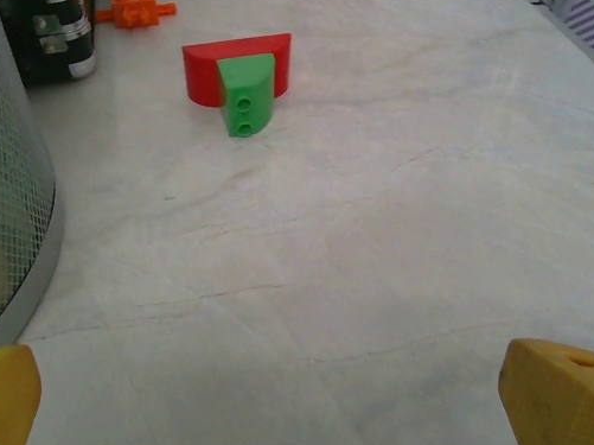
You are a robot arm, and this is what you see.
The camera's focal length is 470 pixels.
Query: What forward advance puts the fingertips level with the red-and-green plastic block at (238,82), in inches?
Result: roughly 6.7 in
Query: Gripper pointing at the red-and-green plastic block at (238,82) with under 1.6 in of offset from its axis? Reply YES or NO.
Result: YES
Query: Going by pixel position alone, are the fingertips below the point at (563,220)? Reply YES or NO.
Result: YES
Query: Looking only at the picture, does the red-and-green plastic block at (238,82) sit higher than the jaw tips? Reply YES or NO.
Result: YES
